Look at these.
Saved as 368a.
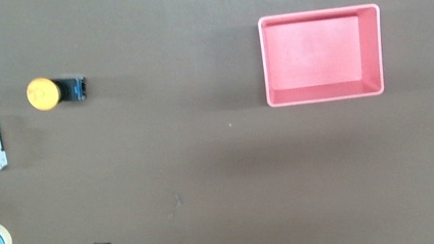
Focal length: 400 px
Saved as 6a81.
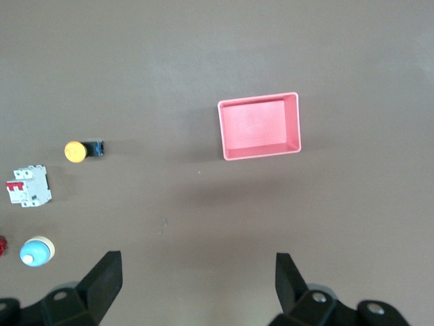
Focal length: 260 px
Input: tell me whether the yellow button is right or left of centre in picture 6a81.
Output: left
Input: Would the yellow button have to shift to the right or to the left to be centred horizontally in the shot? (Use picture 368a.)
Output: right
